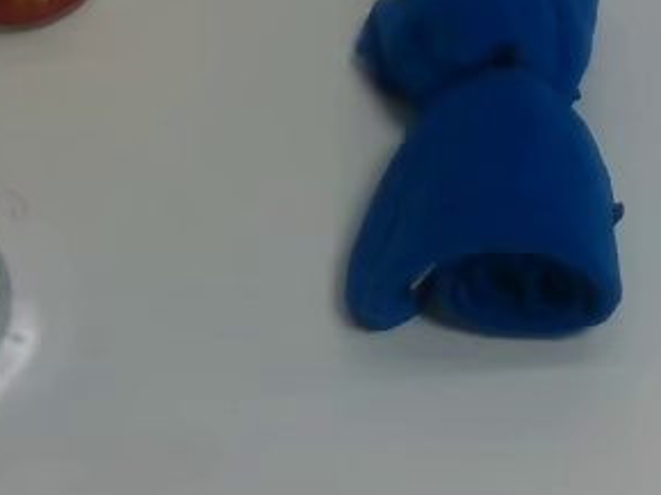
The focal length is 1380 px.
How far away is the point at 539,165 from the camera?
38.8 centimetres

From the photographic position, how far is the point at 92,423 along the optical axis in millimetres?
411

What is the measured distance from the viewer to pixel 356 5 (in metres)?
0.499

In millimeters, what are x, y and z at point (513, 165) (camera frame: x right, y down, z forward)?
(52, -23, 387)

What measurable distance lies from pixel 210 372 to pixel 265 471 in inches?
1.46

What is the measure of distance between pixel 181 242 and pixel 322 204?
0.047m

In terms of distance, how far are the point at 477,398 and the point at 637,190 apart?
92 millimetres

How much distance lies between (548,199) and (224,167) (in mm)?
125

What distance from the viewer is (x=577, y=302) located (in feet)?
1.314

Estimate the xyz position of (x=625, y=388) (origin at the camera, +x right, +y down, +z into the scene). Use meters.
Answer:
(0.086, 0.041, 0.403)

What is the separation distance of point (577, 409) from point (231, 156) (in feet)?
0.475

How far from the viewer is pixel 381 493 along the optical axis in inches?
15.37

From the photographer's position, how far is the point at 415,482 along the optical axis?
0.392m

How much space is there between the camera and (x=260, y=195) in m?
0.453

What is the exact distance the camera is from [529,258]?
384 mm

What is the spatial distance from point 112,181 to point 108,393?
8.0cm

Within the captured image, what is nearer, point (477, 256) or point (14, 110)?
point (477, 256)

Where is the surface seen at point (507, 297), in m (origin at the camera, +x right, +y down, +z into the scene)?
(0.052, 0.015, 0.407)

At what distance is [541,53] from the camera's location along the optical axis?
1.376 feet
